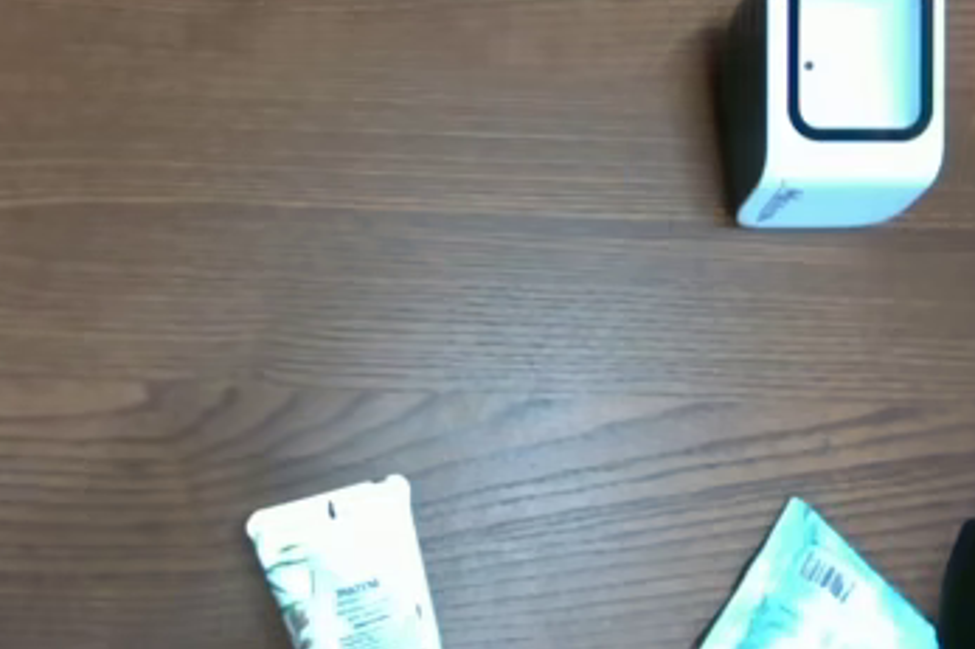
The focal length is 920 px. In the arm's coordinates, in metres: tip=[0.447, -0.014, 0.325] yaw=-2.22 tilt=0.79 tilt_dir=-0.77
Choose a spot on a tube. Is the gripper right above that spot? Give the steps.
Tube: pixel (335, 540)
Going straight down, the gripper lands at: (354, 559)
Offset right in the image ≈ -0.008 m
Offset up in the image ≈ 0.008 m
Image right, in the arm's axes = (cos(yaw), sin(yaw)) = (cos(-2.22), sin(-2.22)) = (-0.605, -0.797)
Image up, in the arm's axes = (-sin(yaw), cos(yaw)) = (0.797, -0.605)
Move = offset right × image right + offset up × image up = -0.008 × (-0.605, -0.797) + 0.008 × (0.797, -0.605) = (0.011, 0.002) m
Goal = tip + move = (0.447, -0.014) + (0.011, 0.002) = (0.458, -0.012) m
Distance to move = √(0.011² + 0.002²) = 0.011 m
Lined up (within 0.02 m)? 0.011 < 0.02, so yes
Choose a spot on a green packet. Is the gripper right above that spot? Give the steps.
Green packet: pixel (821, 639)
Going straight down, the gripper lands at: (354, 559)
Offset right in the image ≈ 0.214 m
Offset up in the image ≈ -0.034 m
Image right, in the arm's axes = (cos(yaw), sin(yaw)) = (cos(-2.22), sin(-2.22)) = (-0.605, -0.797)
Image up, in the arm's axes = (-sin(yaw), cos(yaw)) = (0.797, -0.605)
Move = offset right × image right + offset up × image up = 0.214 × (-0.605, -0.797) + (-0.034) × (0.797, -0.605) = (-0.157, -0.150) m
Goal = tip + move = (0.447, -0.014) + (-0.157, -0.150) = (0.290, -0.164) m
Distance to move = √((-0.157)² + (-0.150)²) = 0.217 m
Lined up (within 0.02 m)? 0.217 ≥ 0.02, so no
